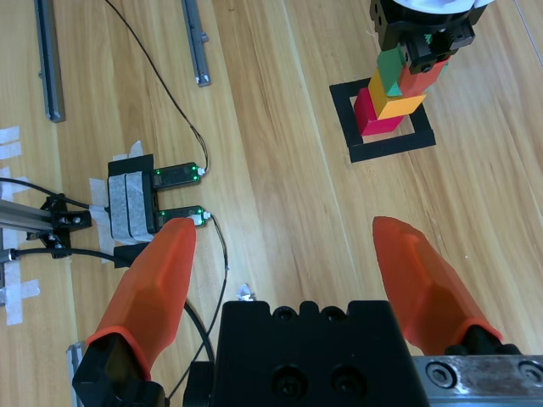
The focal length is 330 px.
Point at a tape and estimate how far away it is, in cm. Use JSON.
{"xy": [8, 135], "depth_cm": 41.4}
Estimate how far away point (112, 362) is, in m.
0.078
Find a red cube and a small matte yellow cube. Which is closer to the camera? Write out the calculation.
Red cube: at (370, 126), depth ≈ 37.0 cm
Small matte yellow cube: at (387, 106), depth ≈ 32.1 cm
Depths: 32.1 < 37.0
Answer: small matte yellow cube
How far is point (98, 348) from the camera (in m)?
0.081
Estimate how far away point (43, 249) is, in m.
0.375
